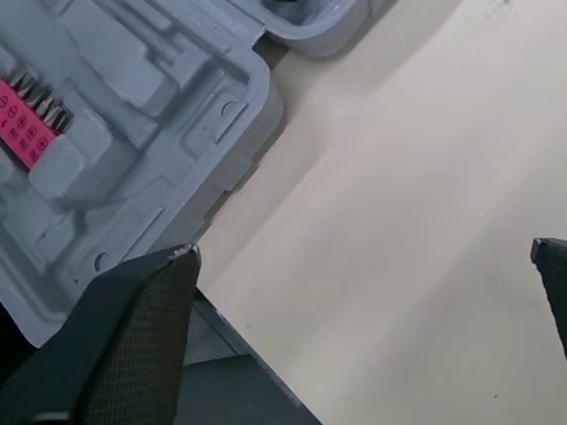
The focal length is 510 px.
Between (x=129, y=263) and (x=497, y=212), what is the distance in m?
0.107

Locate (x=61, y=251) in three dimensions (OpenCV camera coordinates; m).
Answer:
(-0.081, 0.014, 0.191)

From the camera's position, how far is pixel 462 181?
0.499 ft

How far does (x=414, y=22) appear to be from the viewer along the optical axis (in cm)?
17.0

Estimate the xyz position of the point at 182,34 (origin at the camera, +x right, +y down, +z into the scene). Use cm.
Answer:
(-3.7, -6.6, 18.9)

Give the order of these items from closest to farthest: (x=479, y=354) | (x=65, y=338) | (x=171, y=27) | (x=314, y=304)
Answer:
(x=65, y=338) → (x=479, y=354) → (x=314, y=304) → (x=171, y=27)

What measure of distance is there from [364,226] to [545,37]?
82 mm

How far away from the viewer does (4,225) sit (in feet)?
0.659

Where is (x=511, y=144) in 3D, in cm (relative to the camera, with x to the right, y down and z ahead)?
(6.9, -2.1, 14.9)

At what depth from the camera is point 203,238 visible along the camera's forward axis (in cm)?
18.2

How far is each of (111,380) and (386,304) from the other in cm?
10.4

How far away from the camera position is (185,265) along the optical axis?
98mm

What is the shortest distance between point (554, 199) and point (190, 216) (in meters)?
0.112

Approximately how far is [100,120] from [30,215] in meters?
0.046

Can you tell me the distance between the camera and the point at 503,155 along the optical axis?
0.488 feet

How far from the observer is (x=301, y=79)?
7.10 inches

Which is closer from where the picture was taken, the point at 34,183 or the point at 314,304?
the point at 314,304

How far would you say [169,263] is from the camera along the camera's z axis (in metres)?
0.090

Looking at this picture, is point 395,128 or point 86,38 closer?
point 395,128

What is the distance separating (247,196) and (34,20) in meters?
0.136

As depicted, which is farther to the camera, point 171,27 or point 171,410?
point 171,27

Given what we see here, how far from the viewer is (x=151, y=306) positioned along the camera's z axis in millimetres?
78

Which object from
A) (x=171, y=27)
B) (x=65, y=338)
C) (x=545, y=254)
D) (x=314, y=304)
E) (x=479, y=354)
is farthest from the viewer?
(x=171, y=27)
